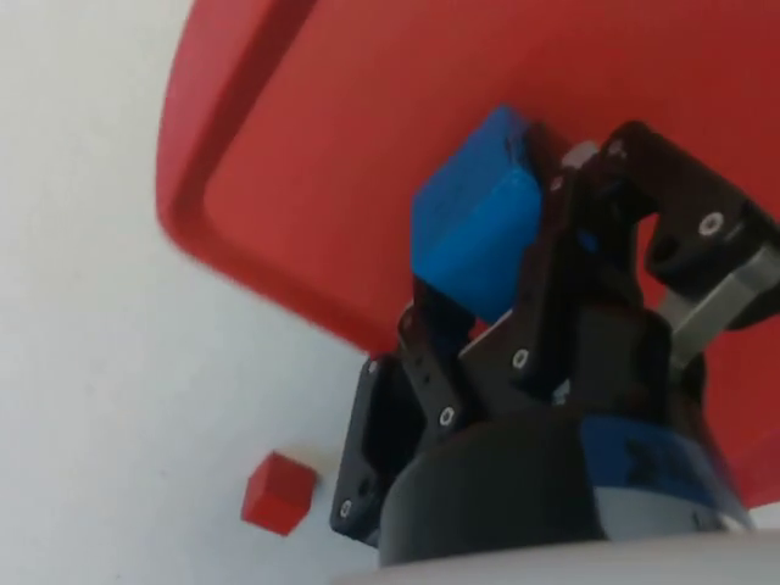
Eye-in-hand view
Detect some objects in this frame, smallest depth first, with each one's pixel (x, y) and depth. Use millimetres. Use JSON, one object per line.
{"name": "red tray", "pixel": [297, 138], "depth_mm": 300}
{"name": "red cube", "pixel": [278, 496], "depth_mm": 402}

